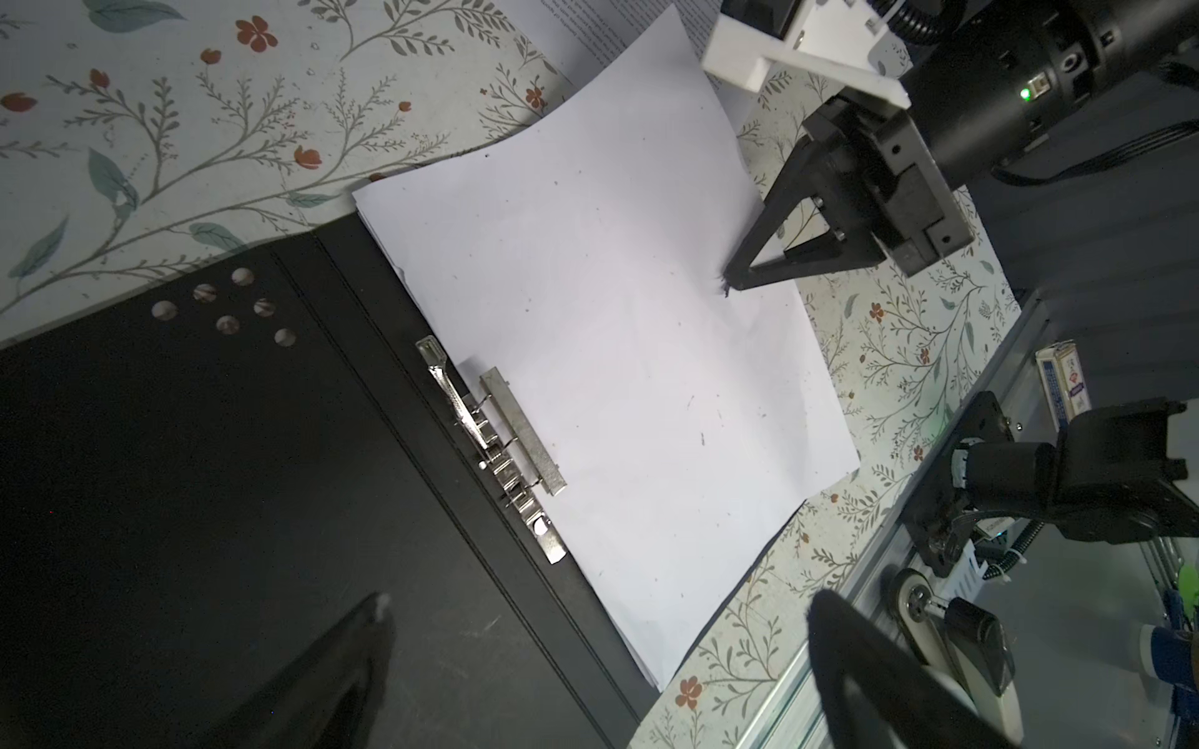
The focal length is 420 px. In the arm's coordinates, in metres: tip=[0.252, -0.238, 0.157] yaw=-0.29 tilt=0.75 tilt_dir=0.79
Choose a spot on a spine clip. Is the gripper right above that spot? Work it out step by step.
Spine clip: at (494, 440)
Where the gripper would land: (488, 528)
Error right in the image ≈ 0.001 m
Error up in the image ≈ 0.042 m
Image right, in the arm's axes = (cos(yaw), sin(yaw)) = (cos(-0.29), sin(-0.29)) = (0.958, -0.286)
Image up, in the arm's axes = (-sin(yaw), cos(yaw)) = (0.286, 0.958)
Move = error right × image right + error up × image up = 0.001 × (0.958, -0.286) + 0.042 × (0.286, 0.958) = (0.013, 0.040) m
Goal = tip + move = (0.252, -0.238) + (0.013, 0.040) = (0.265, -0.198) m
Distance to move = √(0.013² + 0.040²) = 0.042 m
Lined up (within 0.02 m)? 0.042 ≥ 0.02, so no
